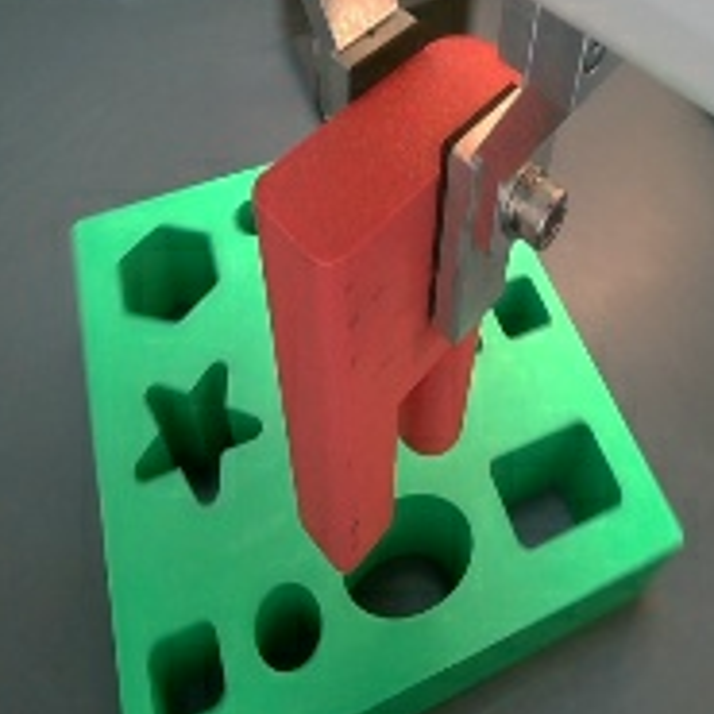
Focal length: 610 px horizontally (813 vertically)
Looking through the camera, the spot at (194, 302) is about 14.2 in away.
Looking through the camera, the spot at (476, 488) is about 10.3 in away.
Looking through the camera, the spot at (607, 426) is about 10.9 in away.
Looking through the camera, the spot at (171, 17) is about 20.0 in away.
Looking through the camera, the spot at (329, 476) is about 5.9 in away.
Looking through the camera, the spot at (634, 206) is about 16.2 in away.
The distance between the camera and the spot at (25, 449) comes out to 12.8 in.
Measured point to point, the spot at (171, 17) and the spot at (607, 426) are 16.8 in apart.
